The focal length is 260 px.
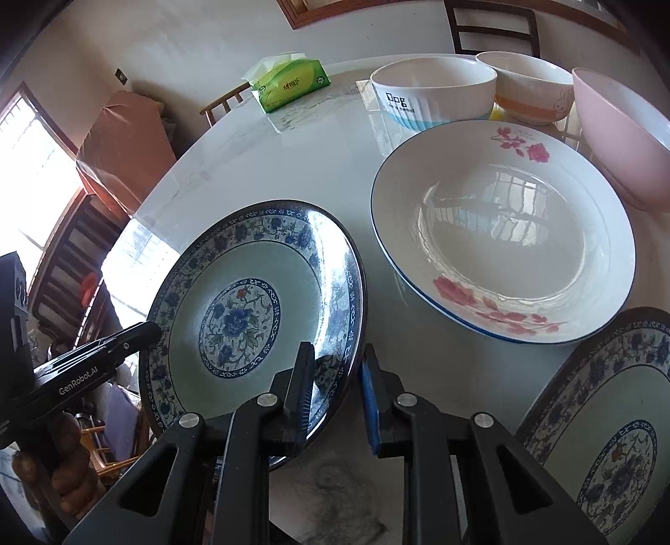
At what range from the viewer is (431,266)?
0.420 ft

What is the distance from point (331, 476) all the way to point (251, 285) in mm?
132

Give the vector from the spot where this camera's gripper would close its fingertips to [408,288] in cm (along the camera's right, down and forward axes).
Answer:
(4.0, -3.4, 1.0)

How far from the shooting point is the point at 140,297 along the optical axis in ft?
0.82

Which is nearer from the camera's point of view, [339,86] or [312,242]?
[312,242]

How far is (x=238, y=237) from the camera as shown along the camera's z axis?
197mm

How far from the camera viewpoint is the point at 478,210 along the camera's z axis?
5.72 inches

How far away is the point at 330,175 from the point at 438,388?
0.19 metres

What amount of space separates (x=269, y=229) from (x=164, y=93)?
2300mm

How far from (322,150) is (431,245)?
16.7 centimetres

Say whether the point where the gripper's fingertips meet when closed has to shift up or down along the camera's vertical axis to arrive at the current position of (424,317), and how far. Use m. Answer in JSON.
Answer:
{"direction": "up", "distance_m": 0.020}

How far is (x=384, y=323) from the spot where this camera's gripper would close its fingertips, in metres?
0.03

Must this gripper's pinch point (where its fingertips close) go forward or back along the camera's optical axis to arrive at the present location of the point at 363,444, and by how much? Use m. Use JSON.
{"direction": "back", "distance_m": 0.021}

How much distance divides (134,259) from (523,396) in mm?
471

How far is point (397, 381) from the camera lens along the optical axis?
89mm

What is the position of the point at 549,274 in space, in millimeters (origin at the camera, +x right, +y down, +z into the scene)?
(123, -6, 109)

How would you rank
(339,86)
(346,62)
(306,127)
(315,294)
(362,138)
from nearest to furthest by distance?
1. (315,294)
2. (362,138)
3. (306,127)
4. (339,86)
5. (346,62)

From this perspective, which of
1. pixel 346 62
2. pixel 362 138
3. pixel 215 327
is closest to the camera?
pixel 215 327

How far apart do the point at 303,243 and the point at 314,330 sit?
0.06 metres

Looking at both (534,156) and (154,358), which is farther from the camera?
(154,358)

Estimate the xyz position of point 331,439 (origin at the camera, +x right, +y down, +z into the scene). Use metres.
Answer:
(-0.001, 0.078, 0.115)

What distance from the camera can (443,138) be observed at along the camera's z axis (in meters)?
0.15

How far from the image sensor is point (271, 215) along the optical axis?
18.4 cm

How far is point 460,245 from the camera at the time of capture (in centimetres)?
13.9

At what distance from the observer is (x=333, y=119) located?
0.901 ft

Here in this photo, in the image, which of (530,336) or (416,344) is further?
(416,344)

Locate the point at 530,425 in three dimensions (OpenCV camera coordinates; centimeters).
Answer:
(7.7, 5.5, 6.7)
